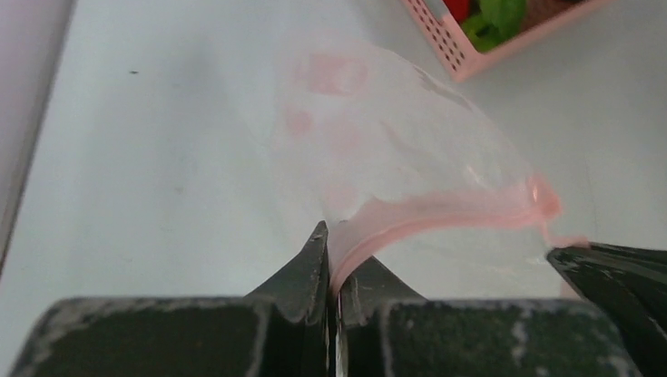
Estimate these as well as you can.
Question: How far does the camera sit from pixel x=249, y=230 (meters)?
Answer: Roughly 0.442 meters

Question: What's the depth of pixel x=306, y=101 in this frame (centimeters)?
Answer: Roughly 46.6 centimeters

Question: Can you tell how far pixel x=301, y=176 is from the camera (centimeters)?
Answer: Roughly 45.4 centimeters

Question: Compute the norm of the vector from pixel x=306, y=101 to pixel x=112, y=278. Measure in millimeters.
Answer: Roughly 293 millimeters

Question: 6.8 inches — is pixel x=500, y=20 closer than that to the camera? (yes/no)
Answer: No

